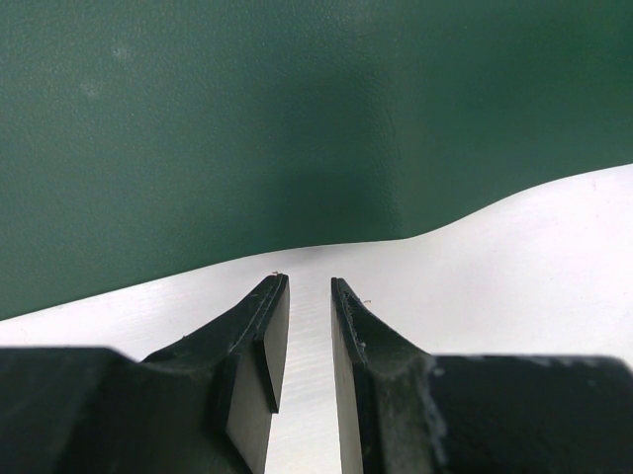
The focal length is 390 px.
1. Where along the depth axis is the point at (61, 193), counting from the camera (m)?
around 0.171 meters
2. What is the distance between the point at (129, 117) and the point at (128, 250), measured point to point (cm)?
around 6.2 centimeters
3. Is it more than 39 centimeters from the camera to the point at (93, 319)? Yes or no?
no
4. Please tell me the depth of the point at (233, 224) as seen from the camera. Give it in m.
around 0.185 meters
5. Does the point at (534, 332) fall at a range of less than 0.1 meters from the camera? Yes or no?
no
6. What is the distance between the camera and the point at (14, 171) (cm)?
around 16.6 centimeters
